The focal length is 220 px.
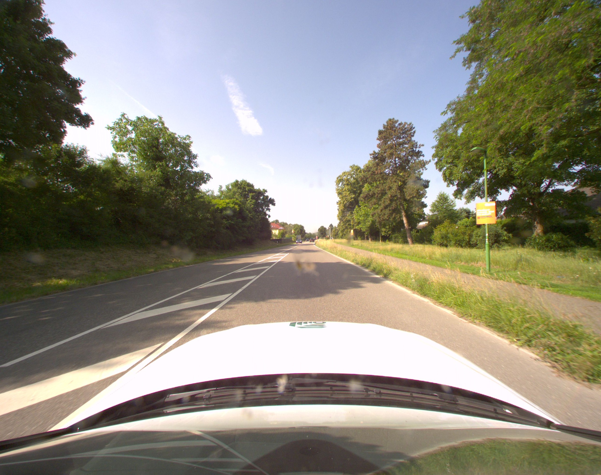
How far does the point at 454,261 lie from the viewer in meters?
12.2

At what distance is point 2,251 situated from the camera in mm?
9841

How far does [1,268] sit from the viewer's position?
29.4 ft

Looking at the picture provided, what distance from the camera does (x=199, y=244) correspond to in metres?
21.6

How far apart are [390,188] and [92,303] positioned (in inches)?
1254

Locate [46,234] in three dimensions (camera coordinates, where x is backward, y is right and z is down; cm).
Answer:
(-1227, -1410, -8)

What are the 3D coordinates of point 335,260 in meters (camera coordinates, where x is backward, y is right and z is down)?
(-14.93, 2.04, 1.61)

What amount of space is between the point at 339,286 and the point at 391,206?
73.6ft

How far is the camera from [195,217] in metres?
21.2

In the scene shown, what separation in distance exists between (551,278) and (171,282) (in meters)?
13.0

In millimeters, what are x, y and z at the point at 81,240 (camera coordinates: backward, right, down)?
(-13710, -13595, 248)

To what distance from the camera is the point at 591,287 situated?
20.1ft

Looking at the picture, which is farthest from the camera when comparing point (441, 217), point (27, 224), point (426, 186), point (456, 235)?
point (441, 217)

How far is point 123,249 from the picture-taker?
1530cm

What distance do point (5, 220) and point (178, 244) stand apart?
10.8 meters

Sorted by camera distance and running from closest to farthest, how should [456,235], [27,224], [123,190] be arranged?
[27,224], [123,190], [456,235]

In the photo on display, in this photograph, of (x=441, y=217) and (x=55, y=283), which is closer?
(x=55, y=283)

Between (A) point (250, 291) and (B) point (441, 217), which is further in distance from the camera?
(B) point (441, 217)

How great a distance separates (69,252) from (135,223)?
5.93 metres

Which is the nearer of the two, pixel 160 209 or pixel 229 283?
pixel 229 283

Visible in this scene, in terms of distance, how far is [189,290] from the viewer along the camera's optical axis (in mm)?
6894

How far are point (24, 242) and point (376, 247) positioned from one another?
26.8m

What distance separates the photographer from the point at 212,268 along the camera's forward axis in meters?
12.1
